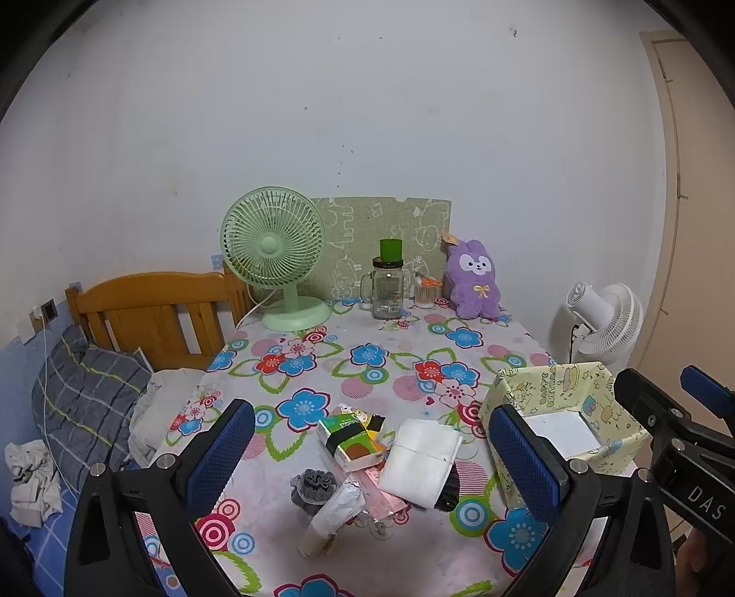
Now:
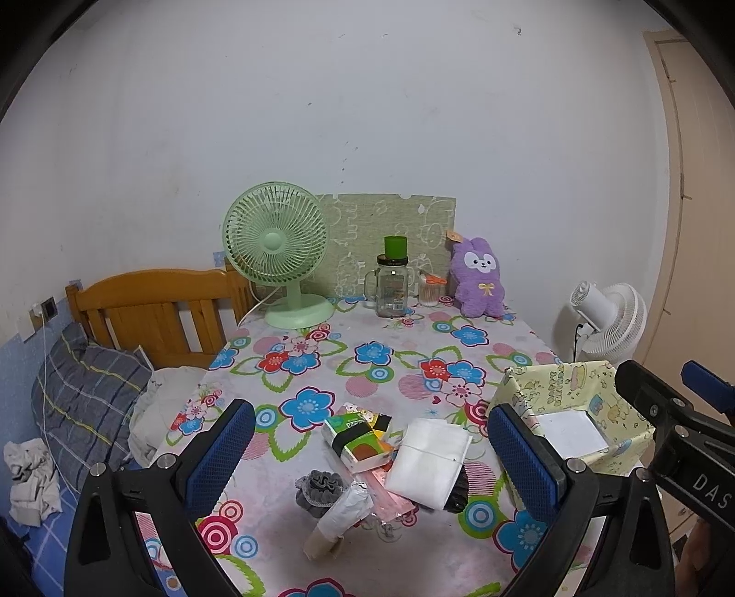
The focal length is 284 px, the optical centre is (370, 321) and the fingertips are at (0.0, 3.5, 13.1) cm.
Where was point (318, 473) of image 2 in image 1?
[312, 472]
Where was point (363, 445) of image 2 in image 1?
[356, 444]
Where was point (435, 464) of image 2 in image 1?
[426, 463]
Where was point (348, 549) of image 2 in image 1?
[341, 547]
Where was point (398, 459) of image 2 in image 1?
[390, 459]
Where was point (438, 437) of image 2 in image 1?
[430, 438]
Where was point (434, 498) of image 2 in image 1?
[425, 496]
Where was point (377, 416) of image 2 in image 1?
[371, 416]
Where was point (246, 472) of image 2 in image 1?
[245, 472]
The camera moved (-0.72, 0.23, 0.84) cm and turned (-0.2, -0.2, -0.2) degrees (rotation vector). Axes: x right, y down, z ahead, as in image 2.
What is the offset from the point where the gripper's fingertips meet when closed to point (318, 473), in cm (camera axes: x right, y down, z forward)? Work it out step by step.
Match in image 1: (312, 472)
Lens distortion: too large to triangulate
Estimated depth ~ 24.8 cm
Right of the camera ~ -5.2 cm
Down from the camera ~ 15.1 cm
From the fingertips = (right, down, depth) - fingertips = (-5.2, 15.1, 24.8) - (0.0, 3.5, 13.1) = (-5.2, 11.6, 11.7) cm
If I closed now, would that point be between the fingertips? no
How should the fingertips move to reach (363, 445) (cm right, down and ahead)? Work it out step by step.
Match in image 1: (356, 444)
Lens distortion: small
Without the rotation = (356, 444) rotated by (0.2, 0.2, 0.2) degrees = (357, 443)
Disparity in x = 357 - 363 = -6 px, too small to triangulate
Estimated depth ~ 27.6 cm
Right of the camera ~ -0.7 cm
Down from the camera ~ 13.0 cm
From the fingertips = (right, down, depth) - fingertips = (-0.7, 13.0, 27.6) - (0.0, 3.5, 13.1) = (-0.7, 9.5, 14.5) cm
If I closed now, would that point be between the fingertips? no
